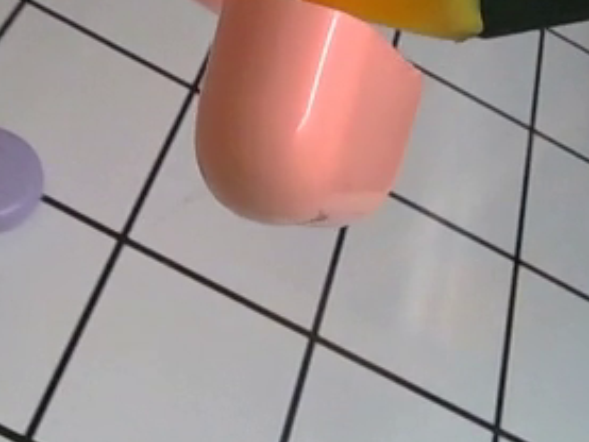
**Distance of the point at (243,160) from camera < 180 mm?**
Yes.

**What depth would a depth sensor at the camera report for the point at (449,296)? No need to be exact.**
452 mm.

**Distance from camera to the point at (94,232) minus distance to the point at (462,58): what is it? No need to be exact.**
-167 mm.

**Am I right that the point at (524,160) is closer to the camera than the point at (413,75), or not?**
No.

